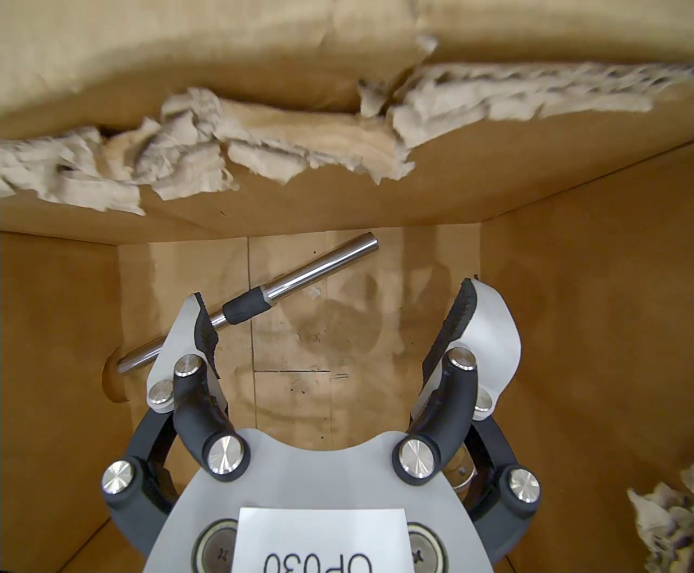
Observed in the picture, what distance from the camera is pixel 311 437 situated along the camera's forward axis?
1.886ft

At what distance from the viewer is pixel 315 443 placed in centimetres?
57.4

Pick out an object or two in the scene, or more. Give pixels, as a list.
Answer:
- steel rod (303,273)
- cardboard box (568,324)
